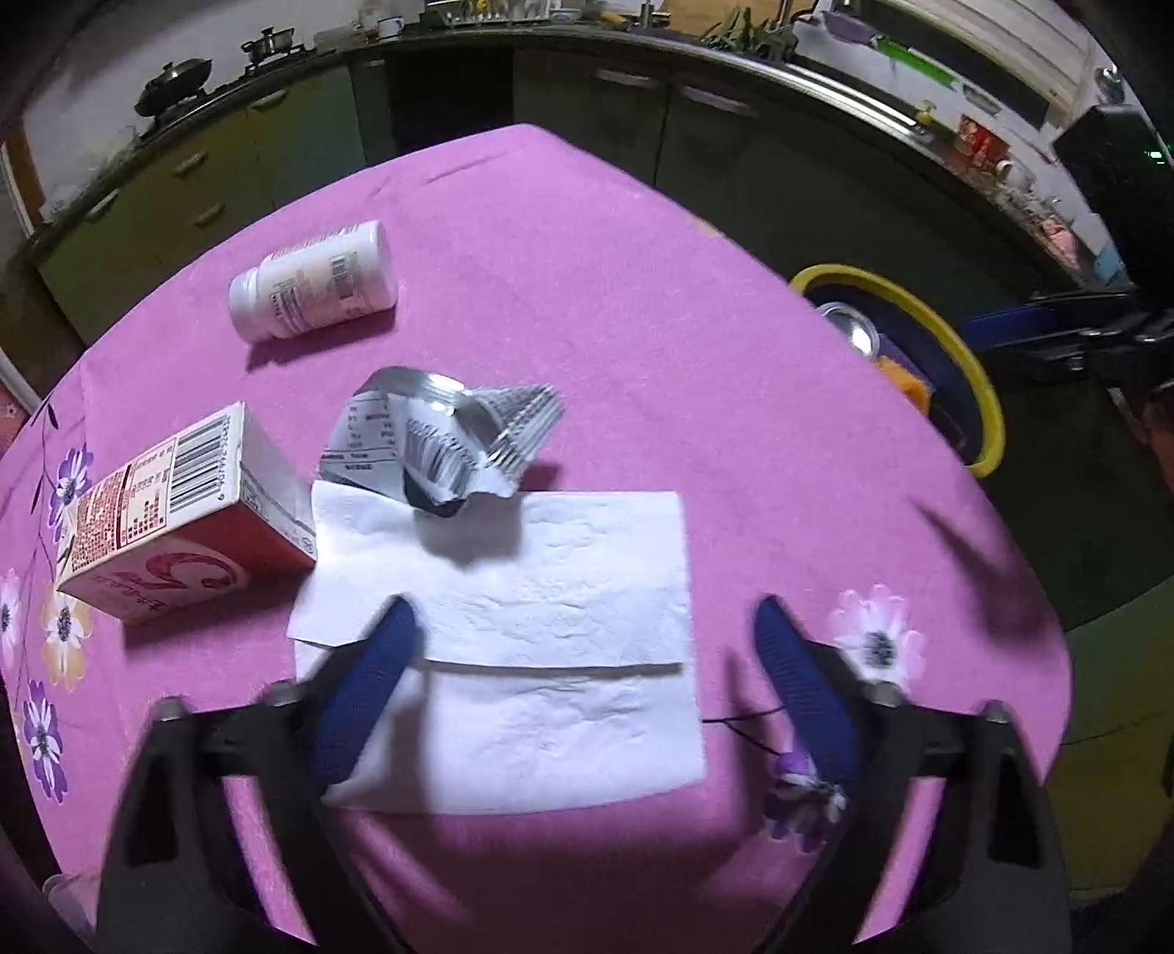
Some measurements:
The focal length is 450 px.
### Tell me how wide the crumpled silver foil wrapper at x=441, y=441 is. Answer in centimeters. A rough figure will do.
roughly 4 cm

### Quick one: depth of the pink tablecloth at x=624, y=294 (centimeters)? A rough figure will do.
Its depth is about 21 cm.

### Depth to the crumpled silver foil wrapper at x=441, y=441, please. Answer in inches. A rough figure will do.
Looks like 4 in.

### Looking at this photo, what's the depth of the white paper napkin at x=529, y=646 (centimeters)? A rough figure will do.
Estimated at 12 cm.

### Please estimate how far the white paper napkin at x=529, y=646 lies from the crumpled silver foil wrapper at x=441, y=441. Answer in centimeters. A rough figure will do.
Estimated: 6 cm.

